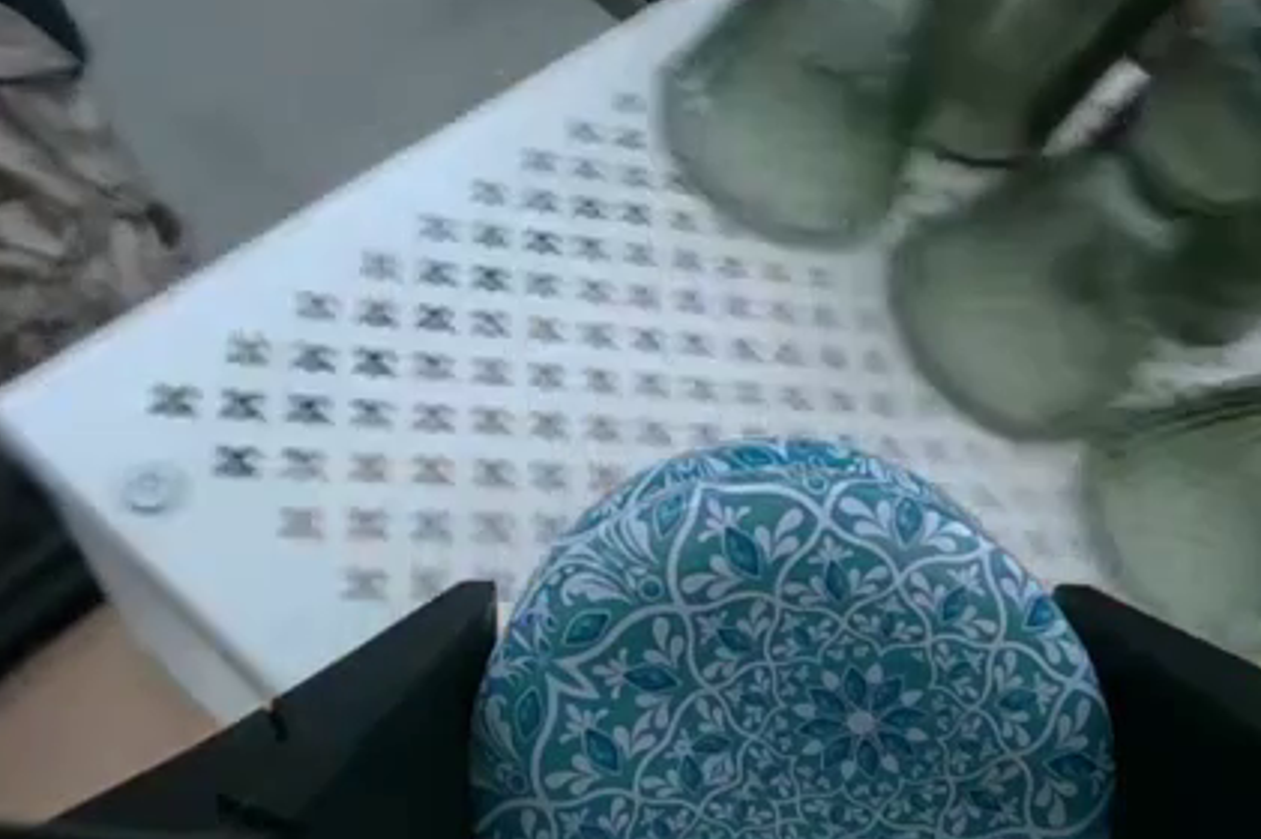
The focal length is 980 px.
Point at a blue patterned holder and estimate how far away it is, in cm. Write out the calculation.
Pixel: (792, 771)
Opposite edges: (474, 725), (1106, 725)
Apparent size = 1106 − 474 = 632 px
True size ≈ 5.6 cm
Depth = focal length × true size / apparent size = 980 × 5.6 / 632 = 8.7 cm
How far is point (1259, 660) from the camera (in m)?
0.228
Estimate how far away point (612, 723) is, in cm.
8.4
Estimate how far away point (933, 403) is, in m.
0.230
